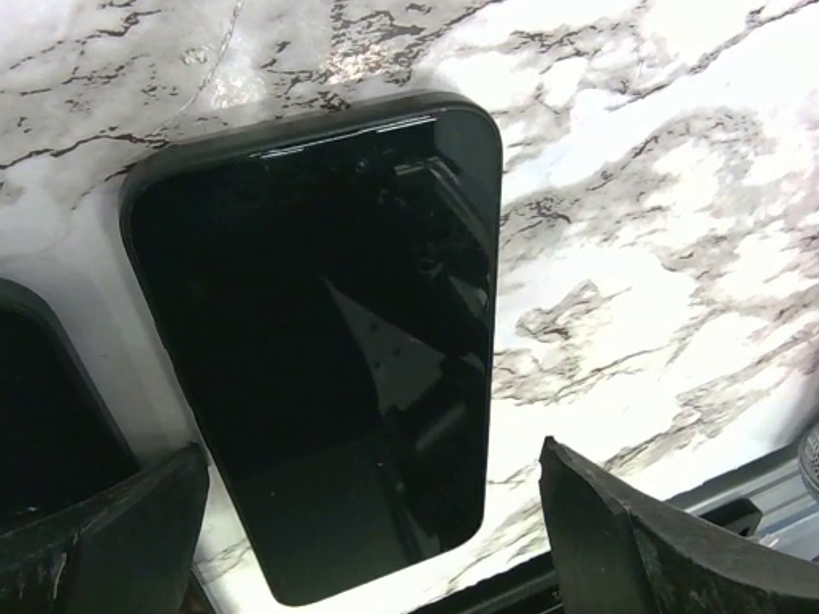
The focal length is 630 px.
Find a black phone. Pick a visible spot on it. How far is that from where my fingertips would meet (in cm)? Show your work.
Where the fingertips would meet: at (370, 460), depth ≈ 14.9 cm
Black phone: at (313, 254), depth ≈ 12.1 cm
Forward = object depth − fingertip depth = 12.1 − 14.9 = -2.8 cm
Right of the fingertips ≈ -1.0 cm
Down from the fingertips ≈ -4.4 cm
Distance = √(forward² + right² + down²) = √((-2.8)² + (-1.0)² + (-4.4)²) = 5.3 cm
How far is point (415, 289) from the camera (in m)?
0.135
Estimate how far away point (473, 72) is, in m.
0.119
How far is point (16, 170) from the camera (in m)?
0.099
